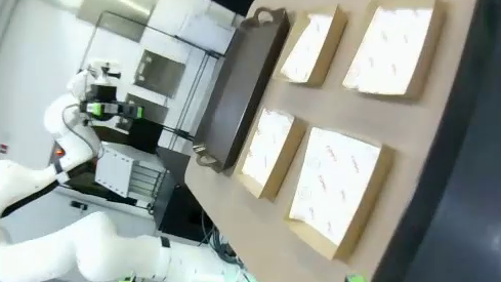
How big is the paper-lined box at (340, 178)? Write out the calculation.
True size: about 14.7 cm
Endpoints: (319, 252), (353, 137)
Apparent size = sqrt((353 - 319)^2 + (252 - 137)^2) = 120 px
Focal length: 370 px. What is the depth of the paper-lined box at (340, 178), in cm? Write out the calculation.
Distance = focal length * true size / apparent size = 370 * 14.7 / 120 = 45.3 cm
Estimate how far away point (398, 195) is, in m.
0.379
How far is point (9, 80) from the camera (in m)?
3.588
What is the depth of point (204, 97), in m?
4.283
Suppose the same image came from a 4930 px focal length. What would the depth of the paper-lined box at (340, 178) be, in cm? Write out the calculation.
Distance = focal length * true size / apparent size = 4930 * 14.7 / 120 = 603.9 cm
